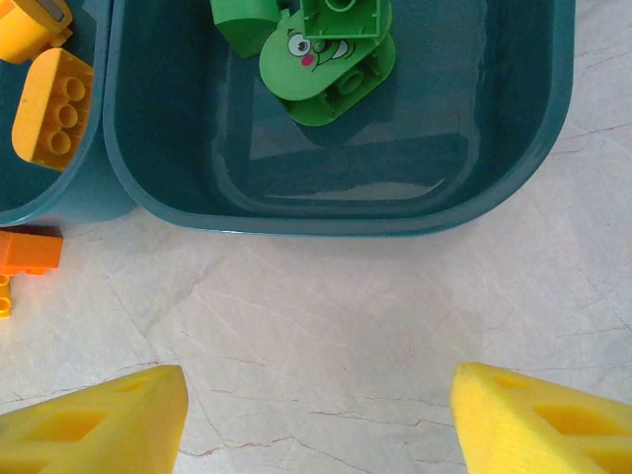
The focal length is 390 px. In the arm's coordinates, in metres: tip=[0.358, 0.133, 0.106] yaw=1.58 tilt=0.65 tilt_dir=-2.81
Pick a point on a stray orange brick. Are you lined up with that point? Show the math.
Stray orange brick: pixel (30, 252)
Spot straight below the gripper: (363, 342)
Offset right in the picture ≈ -0.182 m
Offset up in the picture ≈ 0.048 m
Picture right, in the arm's axes = (cos(yaw), sin(yaw)) = (cos(1.58), sin(1.58)) = (-0.009, 1.000)
Picture up, in the arm's axes = (-sin(yaw), cos(yaw)) = (-1.000, -0.009)
Move = offset right × picture right + offset up × picture up = -0.182 × (-0.009, 1.000) + 0.048 × (-1.000, -0.009) = (-0.046, -0.182) m
Goal = tip + move = (0.358, 0.133) + (-0.046, -0.182) = (0.312, -0.049) m
Distance to move = √((-0.046)² + (-0.182)²) = 0.188 m
Lined up (within 0.02 m)? 0.188 ≥ 0.02, so no
